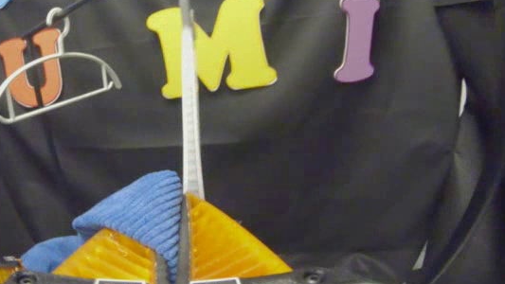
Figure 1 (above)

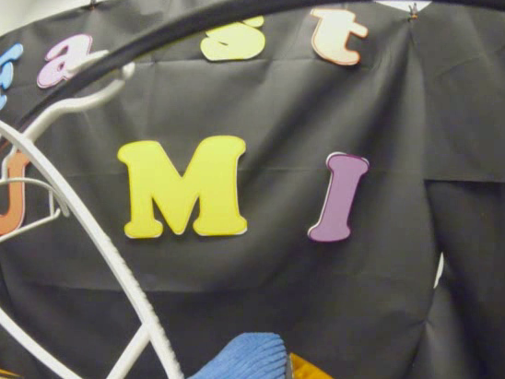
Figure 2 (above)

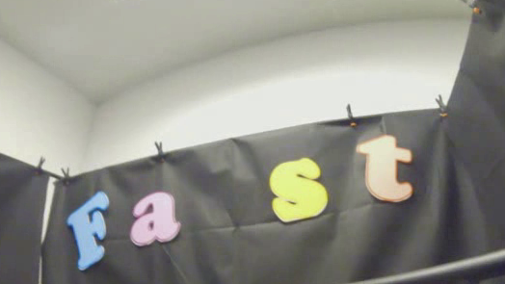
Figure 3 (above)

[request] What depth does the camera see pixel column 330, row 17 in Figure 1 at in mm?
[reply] 842
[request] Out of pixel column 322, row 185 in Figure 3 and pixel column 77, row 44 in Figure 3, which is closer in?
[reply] pixel column 322, row 185 in Figure 3
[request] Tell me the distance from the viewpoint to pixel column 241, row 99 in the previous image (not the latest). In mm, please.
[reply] 820
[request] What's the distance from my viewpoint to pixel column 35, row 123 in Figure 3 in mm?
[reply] 1942
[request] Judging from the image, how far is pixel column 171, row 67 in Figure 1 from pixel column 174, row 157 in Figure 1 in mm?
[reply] 348
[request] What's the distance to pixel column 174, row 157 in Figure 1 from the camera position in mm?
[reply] 1017
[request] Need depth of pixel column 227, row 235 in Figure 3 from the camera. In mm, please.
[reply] 996
